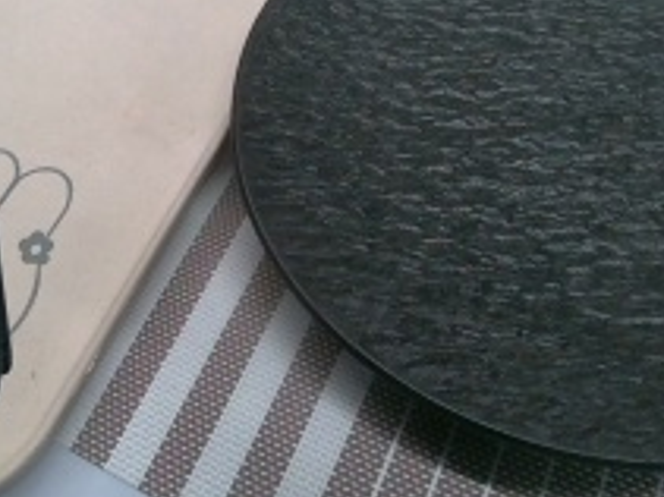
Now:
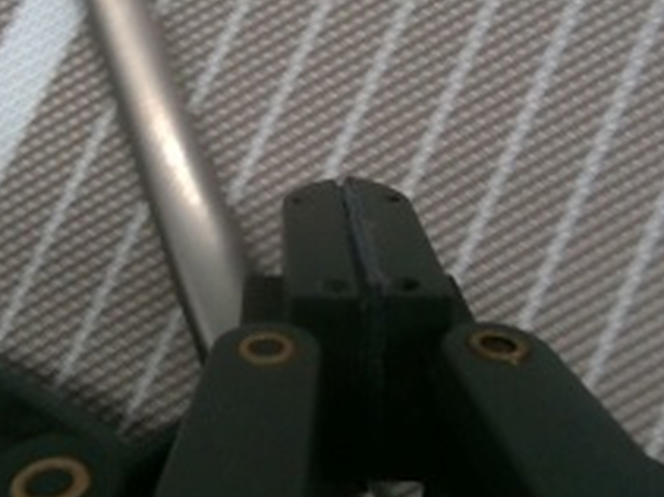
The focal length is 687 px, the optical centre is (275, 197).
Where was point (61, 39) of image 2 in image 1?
out of view
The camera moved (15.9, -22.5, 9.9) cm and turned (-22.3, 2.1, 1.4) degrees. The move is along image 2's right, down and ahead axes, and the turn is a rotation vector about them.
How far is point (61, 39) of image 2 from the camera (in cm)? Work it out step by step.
Same point in image 1: out of view, so can't triangulate
Depth: about 11.9 cm
